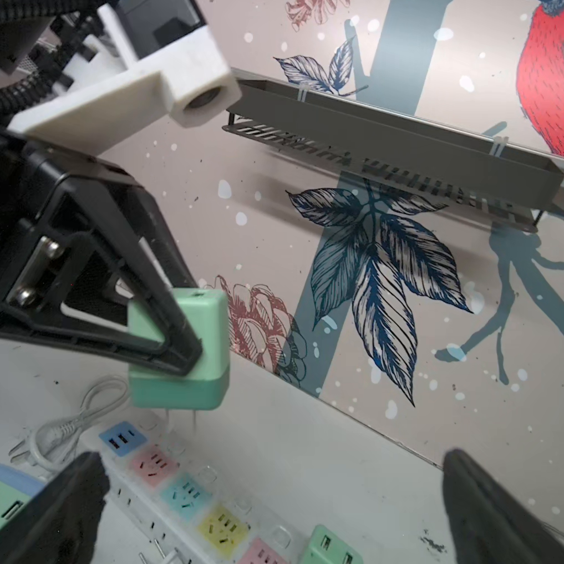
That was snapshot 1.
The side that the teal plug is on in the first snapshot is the left.
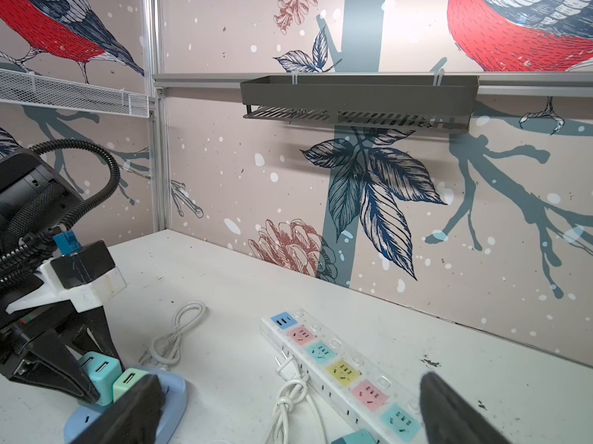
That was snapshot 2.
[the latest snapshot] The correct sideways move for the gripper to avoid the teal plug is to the right.
